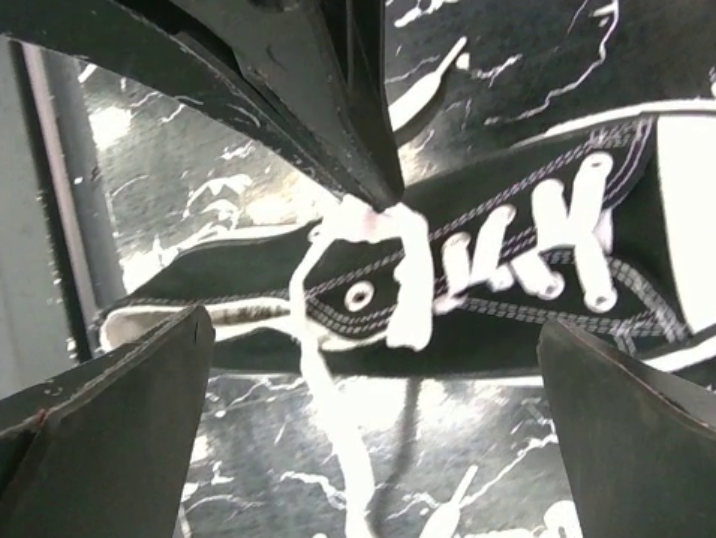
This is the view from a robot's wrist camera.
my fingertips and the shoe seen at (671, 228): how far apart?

~0.099m

